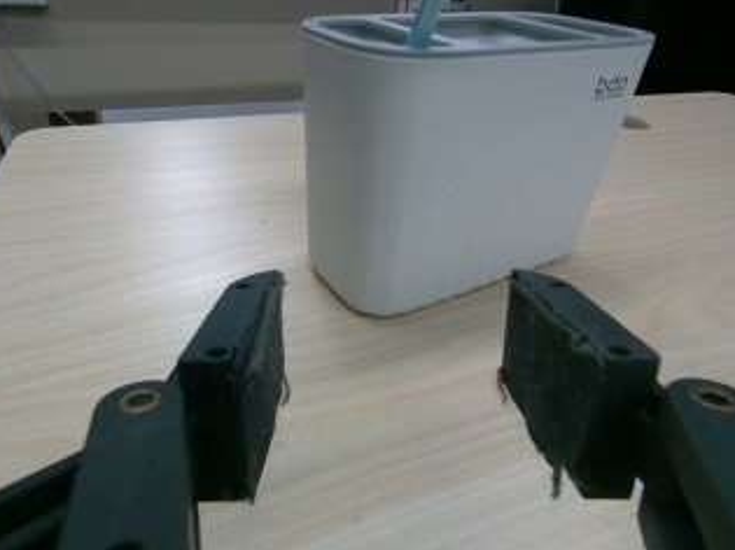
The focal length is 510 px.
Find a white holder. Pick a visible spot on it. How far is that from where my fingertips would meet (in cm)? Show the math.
Where the fingertips would meet: at (402, 301), depth ≈ 11.2 cm
White holder: at (470, 157), depth ≈ 19.0 cm
Forward = object depth − fingertip depth = 19.0 − 11.2 = 7.8 cm
Right of the fingertips ≈ 3.3 cm
Down from the fingertips ≈ -5.0 cm
Total distance = √(forward² + right² + down²) = √(7.8² + 3.3² + (-5.0)²) = 9.8 cm
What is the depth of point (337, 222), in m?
0.209
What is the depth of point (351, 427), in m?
0.175
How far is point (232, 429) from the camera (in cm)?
7.1
